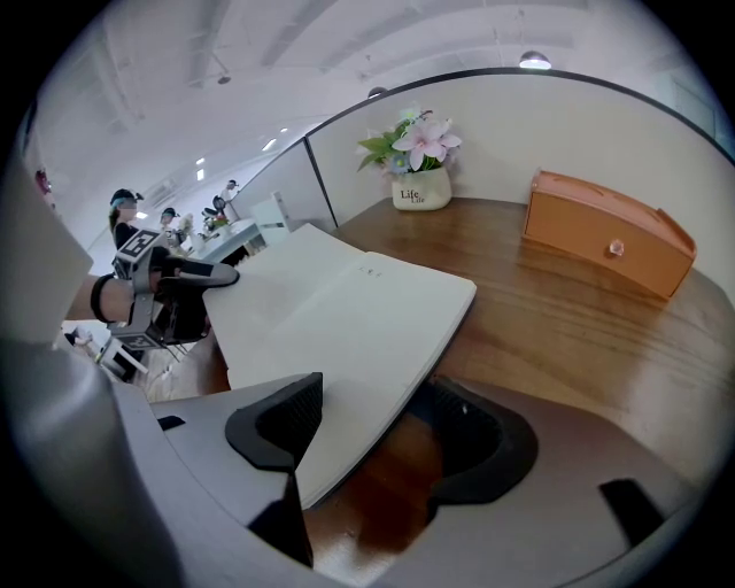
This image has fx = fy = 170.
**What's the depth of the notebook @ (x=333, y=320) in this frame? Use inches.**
It's about 5.0 inches away.

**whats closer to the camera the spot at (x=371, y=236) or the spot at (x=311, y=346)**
The spot at (x=311, y=346) is in front.

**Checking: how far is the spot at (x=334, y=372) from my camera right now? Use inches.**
4.1 inches.

